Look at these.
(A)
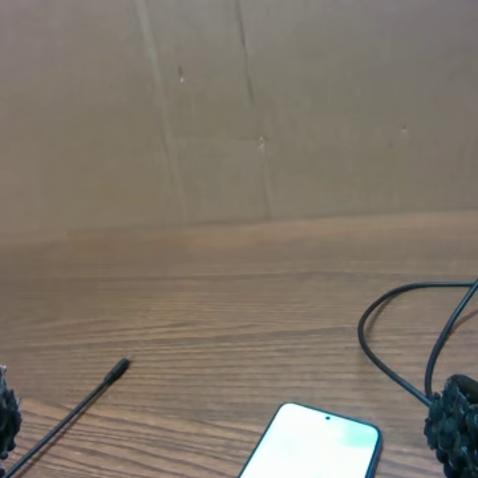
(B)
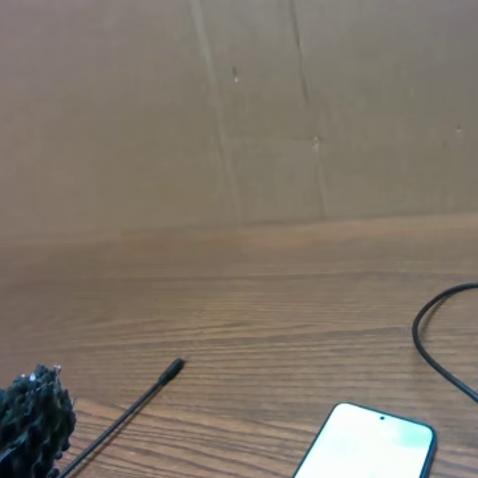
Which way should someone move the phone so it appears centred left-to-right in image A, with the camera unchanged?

left

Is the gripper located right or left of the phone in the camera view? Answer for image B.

left

